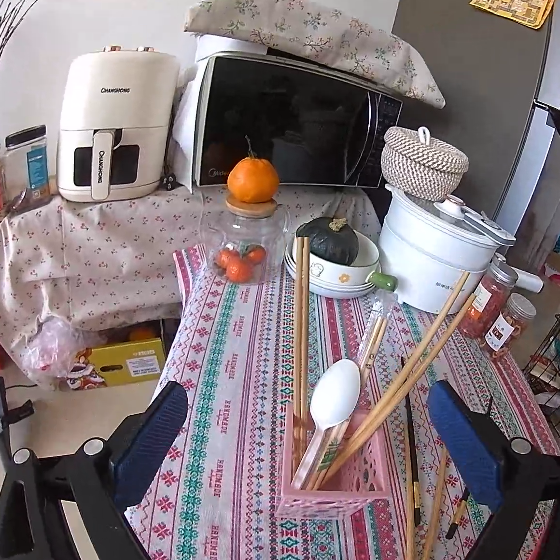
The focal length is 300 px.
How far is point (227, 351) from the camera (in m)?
0.369
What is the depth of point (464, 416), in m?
0.083
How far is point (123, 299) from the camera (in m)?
0.525
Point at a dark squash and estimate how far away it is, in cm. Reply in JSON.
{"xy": [332, 238], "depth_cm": 46.5}
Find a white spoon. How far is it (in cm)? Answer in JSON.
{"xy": [337, 390], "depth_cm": 20.8}
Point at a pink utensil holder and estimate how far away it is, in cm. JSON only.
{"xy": [358, 484], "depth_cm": 21.8}
